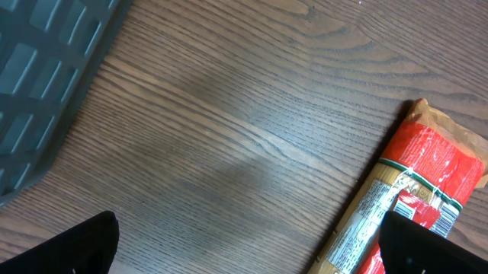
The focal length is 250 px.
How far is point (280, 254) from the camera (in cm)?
22.6
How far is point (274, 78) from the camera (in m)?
0.226
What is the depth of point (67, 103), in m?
0.180
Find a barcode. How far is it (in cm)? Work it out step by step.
Location: (407, 209)
Opposite edges: (396, 205), (414, 215)
Span in the image = √((414 − 396)² + (215 − 205)²) = 21 px
Actual span ≈ 1.6 cm
Depth = focal length × actual span / span in the image = 250 × 1.6 / 21 = 19.0 cm
